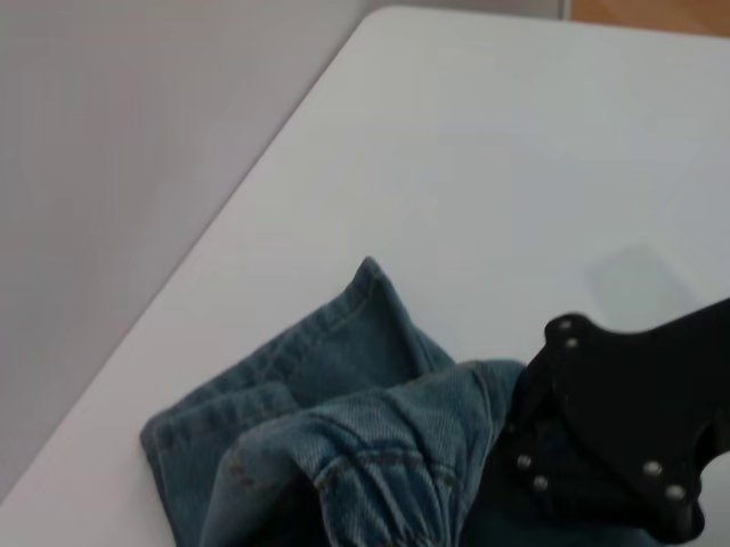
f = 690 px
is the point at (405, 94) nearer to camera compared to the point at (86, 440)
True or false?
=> False
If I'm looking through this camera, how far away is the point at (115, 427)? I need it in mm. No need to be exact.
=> 431
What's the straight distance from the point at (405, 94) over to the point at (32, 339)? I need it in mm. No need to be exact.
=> 336
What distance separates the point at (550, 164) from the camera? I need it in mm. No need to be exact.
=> 489
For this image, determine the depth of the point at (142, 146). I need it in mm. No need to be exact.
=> 441
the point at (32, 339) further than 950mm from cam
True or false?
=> False
